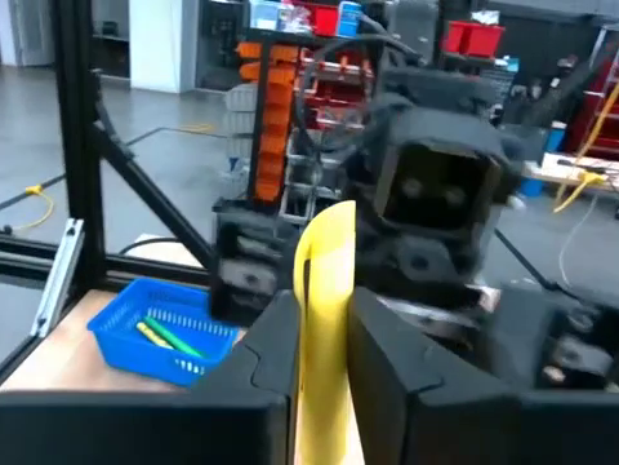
If I'm looking through this camera, how far away is the spot at pixel (170, 211)? Reply in plain English. -> About 52.1 cm from the camera.
Work out how far the spot at pixel (192, 66) is from the camera's viewpoint. Reply in plain English. -> Around 487.1 cm.
Any idea how far the spot at pixel (192, 66) is from the spot at pixel (170, 211)? Reply in plain English. -> That's roughly 492.5 cm.
The spot at pixel (254, 176) is how far from the camera? Reply in plain English. -> The spot at pixel (254, 176) sits about 257.7 cm away.
How far away does the spot at pixel (85, 320) sit from the point where this was shot? Reply in plain English. -> About 50.9 cm from the camera.
Answer this for the image: the spot at pixel (237, 311) closer to the camera than the spot at pixel (494, 444)? -> No.
How far do you reckon the spot at pixel (237, 311) is from the spot at pixel (254, 176)? Reply in plain English. -> Roughly 241.9 cm.
